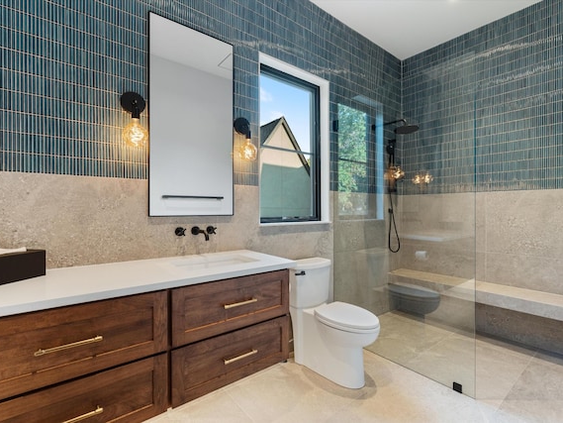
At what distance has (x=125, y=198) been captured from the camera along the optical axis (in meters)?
1.79

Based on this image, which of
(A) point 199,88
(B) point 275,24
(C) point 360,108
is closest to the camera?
(A) point 199,88

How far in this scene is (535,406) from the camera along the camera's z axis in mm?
1726

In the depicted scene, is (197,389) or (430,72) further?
(430,72)

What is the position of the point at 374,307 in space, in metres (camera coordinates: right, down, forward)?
(0.87, 0.89, 2.72)

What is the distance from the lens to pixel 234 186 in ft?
7.27

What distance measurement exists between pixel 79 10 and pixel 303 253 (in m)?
2.19

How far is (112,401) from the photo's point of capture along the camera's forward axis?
1334mm

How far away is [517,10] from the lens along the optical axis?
265 centimetres

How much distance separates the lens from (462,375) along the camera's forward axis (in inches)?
76.6

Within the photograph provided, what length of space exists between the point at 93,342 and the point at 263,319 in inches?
35.1

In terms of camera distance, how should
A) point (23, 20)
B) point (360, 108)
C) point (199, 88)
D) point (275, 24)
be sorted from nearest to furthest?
point (23, 20) → point (199, 88) → point (275, 24) → point (360, 108)

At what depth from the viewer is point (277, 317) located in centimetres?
191

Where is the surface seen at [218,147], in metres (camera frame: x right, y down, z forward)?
(-0.45, -0.46, 2.13)

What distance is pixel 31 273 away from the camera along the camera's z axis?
1395mm

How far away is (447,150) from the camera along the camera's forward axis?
7.69ft

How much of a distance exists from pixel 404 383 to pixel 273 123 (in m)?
2.21

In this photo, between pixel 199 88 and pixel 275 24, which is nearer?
pixel 199 88

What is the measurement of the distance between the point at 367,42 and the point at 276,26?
4.20 ft

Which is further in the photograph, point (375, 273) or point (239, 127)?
point (375, 273)

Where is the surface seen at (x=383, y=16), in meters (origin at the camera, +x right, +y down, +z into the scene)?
(0.98, -1.86, 2.79)

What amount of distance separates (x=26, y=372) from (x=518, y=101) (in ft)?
12.6

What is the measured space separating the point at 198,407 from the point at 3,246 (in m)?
1.31
